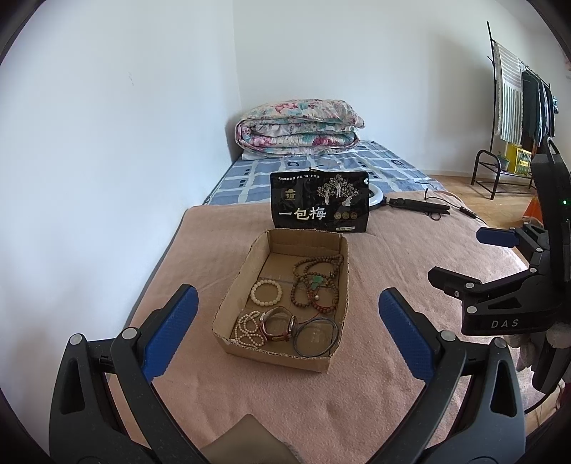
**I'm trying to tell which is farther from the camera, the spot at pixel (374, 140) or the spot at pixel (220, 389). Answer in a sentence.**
The farther one is the spot at pixel (374, 140).

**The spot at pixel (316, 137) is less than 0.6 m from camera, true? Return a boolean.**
false

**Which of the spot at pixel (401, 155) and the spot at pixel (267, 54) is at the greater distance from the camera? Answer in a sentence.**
The spot at pixel (401, 155) lies farther out.

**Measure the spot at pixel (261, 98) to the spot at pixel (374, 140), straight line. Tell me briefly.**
Straight line: 0.97 m.

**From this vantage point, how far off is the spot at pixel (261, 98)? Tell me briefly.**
Maybe 1.45 m.

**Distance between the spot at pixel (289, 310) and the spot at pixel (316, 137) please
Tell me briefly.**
Estimated: 1.07 m.

